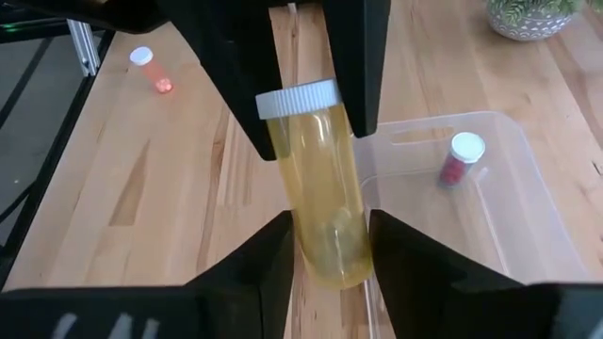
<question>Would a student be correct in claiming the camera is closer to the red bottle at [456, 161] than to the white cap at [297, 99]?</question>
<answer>no</answer>
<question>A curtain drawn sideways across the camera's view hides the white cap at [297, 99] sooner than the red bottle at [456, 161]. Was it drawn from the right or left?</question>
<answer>left</answer>
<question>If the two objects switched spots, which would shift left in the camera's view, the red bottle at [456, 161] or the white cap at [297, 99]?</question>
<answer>the red bottle</answer>
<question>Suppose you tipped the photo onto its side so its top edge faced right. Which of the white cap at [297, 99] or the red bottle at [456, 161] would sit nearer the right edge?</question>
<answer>the white cap</answer>
